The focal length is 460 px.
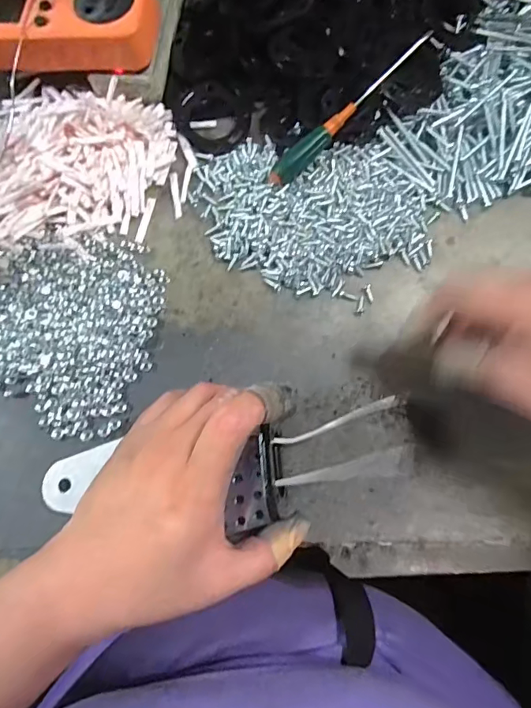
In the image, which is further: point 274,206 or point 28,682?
point 274,206

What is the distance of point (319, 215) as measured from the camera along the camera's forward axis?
0.324 metres

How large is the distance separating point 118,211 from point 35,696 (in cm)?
28.1

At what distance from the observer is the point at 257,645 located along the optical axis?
0.318 m

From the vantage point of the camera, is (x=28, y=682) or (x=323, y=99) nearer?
(x=28, y=682)

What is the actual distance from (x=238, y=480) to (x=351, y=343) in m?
0.115

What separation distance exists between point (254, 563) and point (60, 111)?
12.48 inches

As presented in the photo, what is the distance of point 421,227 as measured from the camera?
1.062ft

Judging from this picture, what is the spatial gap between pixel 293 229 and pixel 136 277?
0.116 m

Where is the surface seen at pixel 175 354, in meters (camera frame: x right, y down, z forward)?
(-0.060, -0.001, 0.317)

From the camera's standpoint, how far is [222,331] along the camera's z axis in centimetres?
32.0

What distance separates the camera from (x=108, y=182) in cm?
32.5

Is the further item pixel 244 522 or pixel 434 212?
pixel 434 212

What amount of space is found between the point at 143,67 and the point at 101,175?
0.084 meters

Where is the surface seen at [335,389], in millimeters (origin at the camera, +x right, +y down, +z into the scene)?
(47, 22, 308)

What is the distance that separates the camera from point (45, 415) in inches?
12.23

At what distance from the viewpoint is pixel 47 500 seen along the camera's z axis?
0.293 metres

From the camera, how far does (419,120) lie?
1.076 feet

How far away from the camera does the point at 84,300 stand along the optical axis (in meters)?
0.321

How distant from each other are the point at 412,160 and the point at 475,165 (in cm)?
4.7

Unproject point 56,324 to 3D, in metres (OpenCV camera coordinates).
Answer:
(-0.141, -0.021, 0.318)
